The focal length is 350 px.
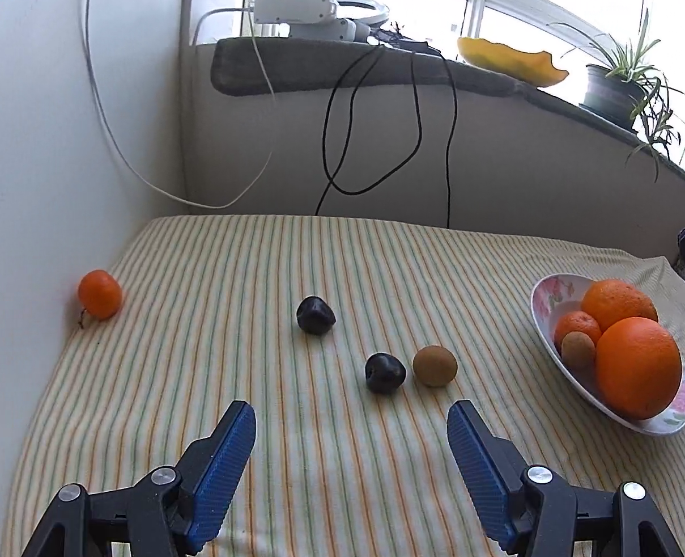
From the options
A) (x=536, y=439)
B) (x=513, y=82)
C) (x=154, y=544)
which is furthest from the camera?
(x=513, y=82)

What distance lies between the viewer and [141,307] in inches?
9.21

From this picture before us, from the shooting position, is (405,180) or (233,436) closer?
(233,436)

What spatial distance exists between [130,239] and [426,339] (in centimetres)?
29.8

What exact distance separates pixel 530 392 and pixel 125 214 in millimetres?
385

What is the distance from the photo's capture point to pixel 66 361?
183mm

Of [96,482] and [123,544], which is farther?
[96,482]

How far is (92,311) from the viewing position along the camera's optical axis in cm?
20.8

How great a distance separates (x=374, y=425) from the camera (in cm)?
18.1

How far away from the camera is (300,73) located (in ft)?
1.302

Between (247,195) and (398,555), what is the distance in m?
0.456

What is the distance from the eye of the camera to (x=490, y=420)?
0.184 metres

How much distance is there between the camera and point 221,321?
0.759ft

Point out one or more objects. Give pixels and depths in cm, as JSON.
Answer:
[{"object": "tablecloth", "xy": [358, 505], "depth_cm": 14.0}]

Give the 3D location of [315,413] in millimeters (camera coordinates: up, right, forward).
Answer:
(-74, -15, 182)

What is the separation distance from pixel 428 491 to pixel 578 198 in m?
0.605

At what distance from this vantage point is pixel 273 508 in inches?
5.30

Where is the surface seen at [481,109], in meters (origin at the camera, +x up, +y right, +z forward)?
(0.250, 0.197, 0.434)
